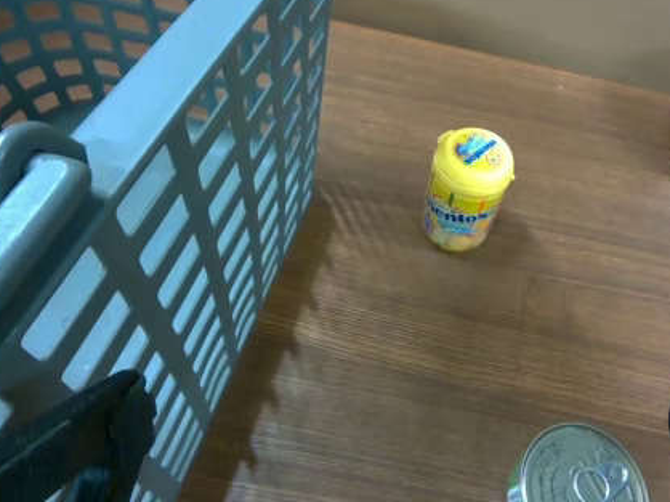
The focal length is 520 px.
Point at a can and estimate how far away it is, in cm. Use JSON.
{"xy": [577, 467], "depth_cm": 30.3}
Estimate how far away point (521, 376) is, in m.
0.37
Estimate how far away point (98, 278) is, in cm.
13.1
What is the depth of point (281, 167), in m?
0.27
